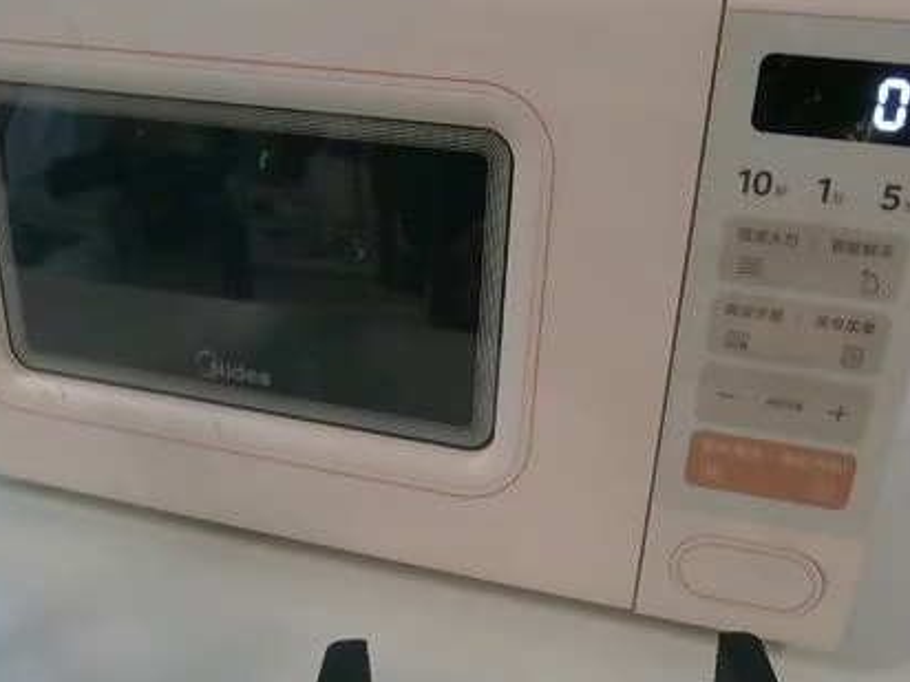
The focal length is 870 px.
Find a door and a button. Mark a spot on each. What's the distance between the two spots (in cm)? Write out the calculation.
Door: pixel (250, 257), depth: about 33.5 cm
Button: pixel (752, 577), depth: about 33.0 cm
Offset across the image: about 22.7 cm
Depth offset = 33.5 - 33.0 = 0.5 cm
Straight-line distance = sqrt(offset across the image^2 + depth offset^2) = sqrt(22.7^2 + 0.5^2) = 22.7 cm
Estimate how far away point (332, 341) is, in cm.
34.2
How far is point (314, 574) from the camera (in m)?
0.38
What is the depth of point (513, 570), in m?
0.36
